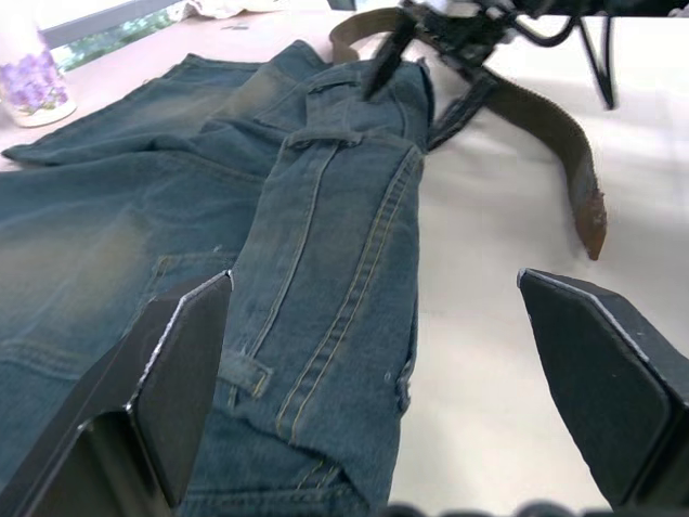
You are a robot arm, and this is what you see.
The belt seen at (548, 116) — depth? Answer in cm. Depth: 33.2 cm.
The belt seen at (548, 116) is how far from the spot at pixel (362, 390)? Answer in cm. Around 26.8 cm, point to point.
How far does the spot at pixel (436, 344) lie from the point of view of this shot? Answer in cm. I'd say 21.9 cm.
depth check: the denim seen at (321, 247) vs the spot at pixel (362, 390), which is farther My answer is the denim seen at (321, 247).
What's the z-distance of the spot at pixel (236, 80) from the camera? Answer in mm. Somewhere near 491 mm.
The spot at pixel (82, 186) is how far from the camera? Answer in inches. Somewhere near 13.8 in.
